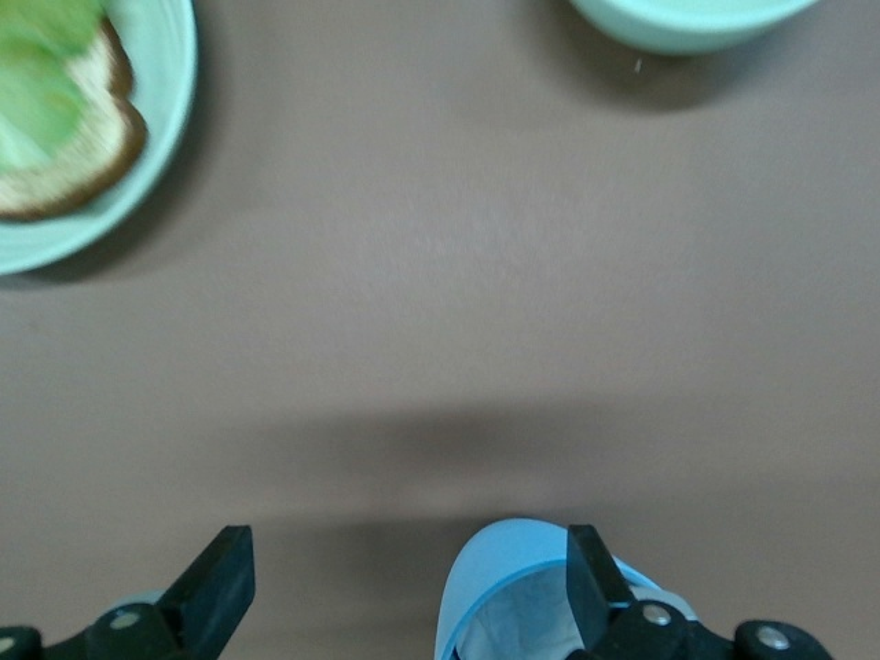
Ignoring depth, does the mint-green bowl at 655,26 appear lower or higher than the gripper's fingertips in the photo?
higher
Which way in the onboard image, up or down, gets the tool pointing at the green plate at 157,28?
up
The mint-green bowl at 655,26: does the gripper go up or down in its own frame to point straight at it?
up
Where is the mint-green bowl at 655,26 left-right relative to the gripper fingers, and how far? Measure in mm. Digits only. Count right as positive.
87
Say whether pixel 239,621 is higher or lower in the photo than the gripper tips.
lower
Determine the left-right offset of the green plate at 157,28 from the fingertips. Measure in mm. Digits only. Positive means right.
-124
